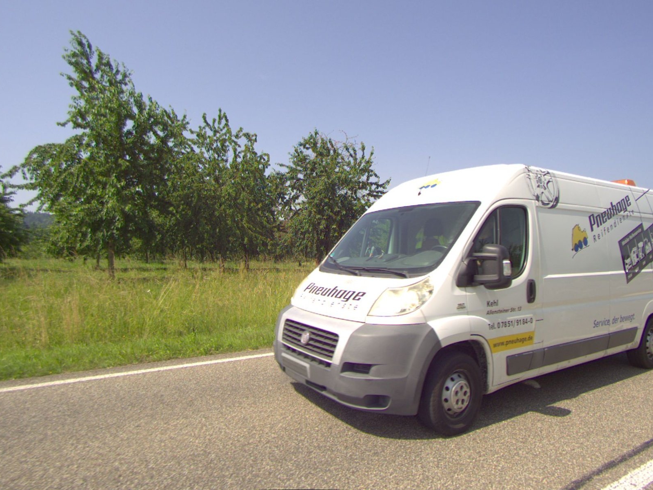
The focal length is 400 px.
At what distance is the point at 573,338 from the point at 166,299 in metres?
7.97

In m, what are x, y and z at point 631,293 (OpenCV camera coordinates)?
(3.95, 0.61, 5.44)

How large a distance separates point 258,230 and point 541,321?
54.4ft

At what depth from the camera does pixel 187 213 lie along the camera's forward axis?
16.1 m

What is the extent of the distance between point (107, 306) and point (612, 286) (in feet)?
26.4

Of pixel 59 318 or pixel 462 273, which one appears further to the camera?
pixel 59 318

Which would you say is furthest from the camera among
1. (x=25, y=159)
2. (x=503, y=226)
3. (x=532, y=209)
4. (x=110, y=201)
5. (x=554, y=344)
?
(x=25, y=159)

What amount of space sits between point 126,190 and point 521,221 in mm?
13859

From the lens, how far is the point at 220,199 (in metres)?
18.0

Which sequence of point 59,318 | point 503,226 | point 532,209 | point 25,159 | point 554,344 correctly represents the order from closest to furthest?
point 554,344, point 532,209, point 503,226, point 59,318, point 25,159

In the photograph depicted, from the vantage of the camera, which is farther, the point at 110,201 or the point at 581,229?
the point at 110,201

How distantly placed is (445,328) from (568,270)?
133 cm

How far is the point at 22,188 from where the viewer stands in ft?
49.6

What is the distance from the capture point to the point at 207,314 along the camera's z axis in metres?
8.11

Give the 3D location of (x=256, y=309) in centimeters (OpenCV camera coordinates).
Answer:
(-157, 137, 882)

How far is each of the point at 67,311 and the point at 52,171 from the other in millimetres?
9421

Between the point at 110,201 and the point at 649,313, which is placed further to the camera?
the point at 110,201

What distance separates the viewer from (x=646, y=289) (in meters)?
5.60

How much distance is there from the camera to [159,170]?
16.9 m

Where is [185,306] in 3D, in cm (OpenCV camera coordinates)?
(-288, 120, 806)

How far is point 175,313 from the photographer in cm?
868

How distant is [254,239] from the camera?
1891cm

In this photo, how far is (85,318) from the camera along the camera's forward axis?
279 inches
